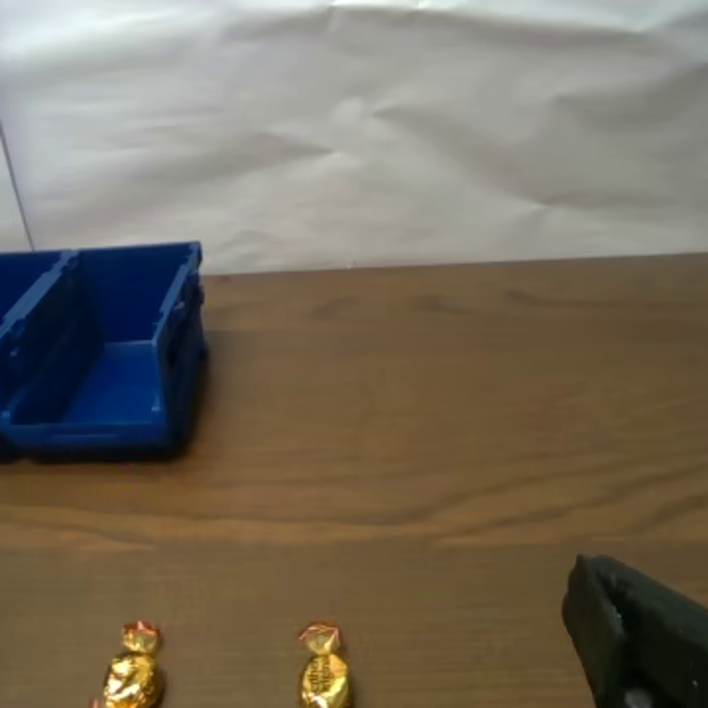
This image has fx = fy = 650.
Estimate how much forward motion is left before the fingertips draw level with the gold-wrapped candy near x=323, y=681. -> Approx. 8.6 cm.
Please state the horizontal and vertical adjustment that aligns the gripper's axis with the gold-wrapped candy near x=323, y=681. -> Right: 1.7 cm / down: 15.3 cm.
